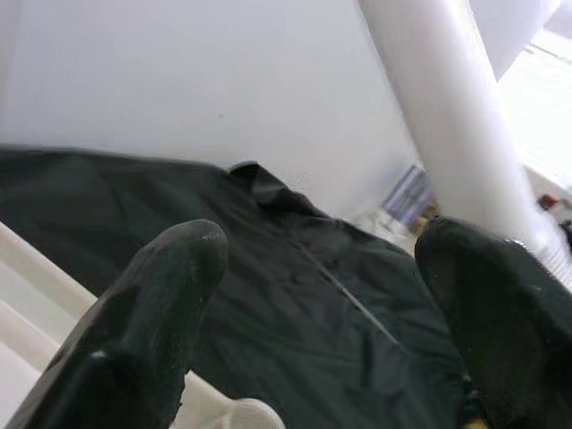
Prompt: quick q: the spot at 206,264 under 5 inches from the cam? (yes/no)
Response: yes

Prompt: What depth does the camera see the spot at 337,223 at? Use a full sentence.
Response: The scene depth at the spot at 337,223 is 31.1 inches.

Prompt: Give me the depth of the spot at 450,232. Use a full sentence.
Response: The spot at 450,232 appears at a camera distance of 3.4 inches.

Prompt: Find the distance between the spot at 346,337 and the camera. Use a full sentence.
Response: In camera coordinates, the spot at 346,337 has a depth of 19.5 inches.

Prompt: What is the depth value of the spot at 492,264? Use a full sentence.
Response: Seen from the camera, the spot at 492,264 lies at a depth of 2.7 inches.

